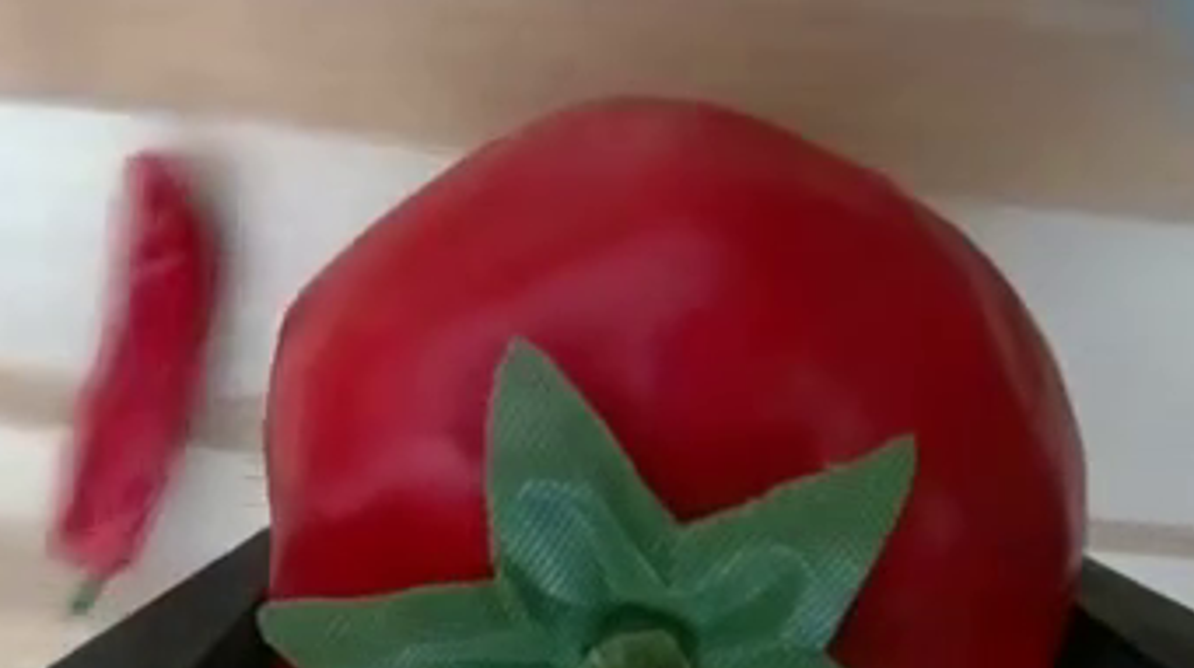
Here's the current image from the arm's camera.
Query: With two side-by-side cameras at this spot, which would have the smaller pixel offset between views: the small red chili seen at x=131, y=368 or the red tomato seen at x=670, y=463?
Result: the small red chili
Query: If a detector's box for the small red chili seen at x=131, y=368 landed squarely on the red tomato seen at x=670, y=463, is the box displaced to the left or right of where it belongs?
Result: right
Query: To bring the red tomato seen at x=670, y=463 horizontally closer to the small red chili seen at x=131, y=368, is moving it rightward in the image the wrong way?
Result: yes
